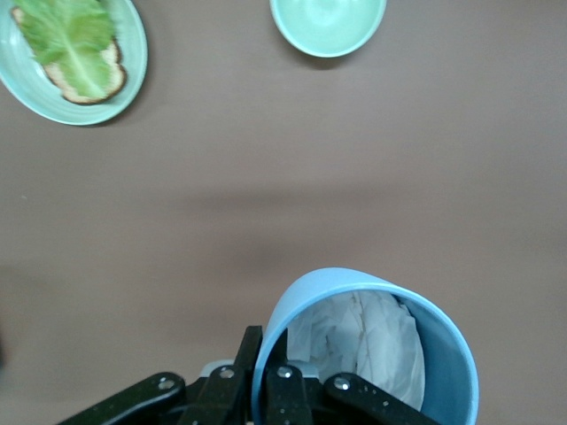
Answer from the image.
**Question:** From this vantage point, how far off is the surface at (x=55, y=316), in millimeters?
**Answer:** 563

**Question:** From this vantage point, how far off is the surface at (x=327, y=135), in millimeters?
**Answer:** 495

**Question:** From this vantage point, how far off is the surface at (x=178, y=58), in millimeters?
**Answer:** 465

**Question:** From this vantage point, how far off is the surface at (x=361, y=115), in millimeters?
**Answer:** 489

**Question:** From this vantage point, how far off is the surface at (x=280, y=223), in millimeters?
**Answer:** 528

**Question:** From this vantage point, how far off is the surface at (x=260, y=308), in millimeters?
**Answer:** 564

